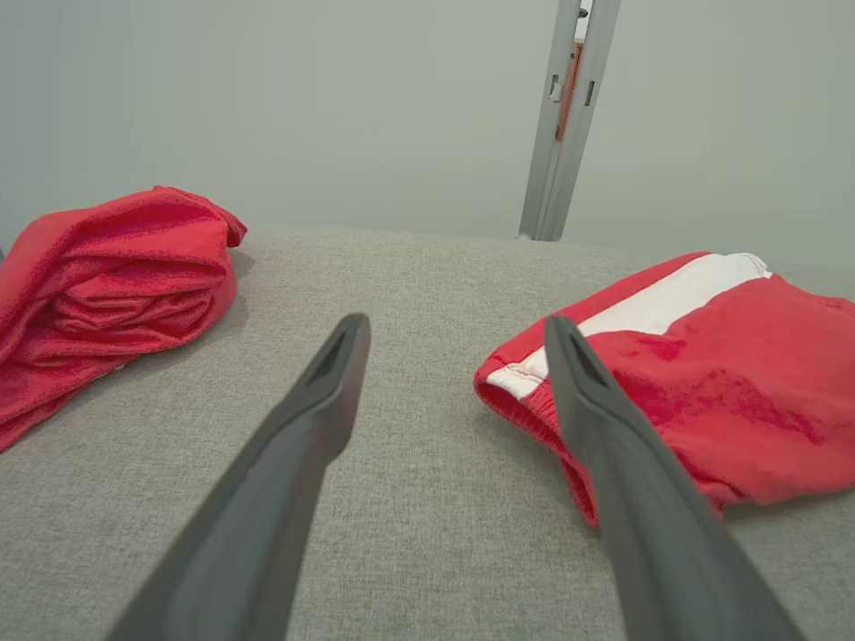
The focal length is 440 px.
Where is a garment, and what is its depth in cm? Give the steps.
Position in the image: (112, 286)
Edge pixels: (17, 239), (97, 377)
Size in pixels = √((97 − 17)² + (377 − 239)²) = 160 px
Real size ≈ 8.3 cm
Depth = focal length × real size ÷ size in pixels = 440 × 8.3 ÷ 160 = 22.8 cm
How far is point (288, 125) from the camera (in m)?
0.676
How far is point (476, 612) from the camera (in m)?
0.165
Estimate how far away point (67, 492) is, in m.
0.190
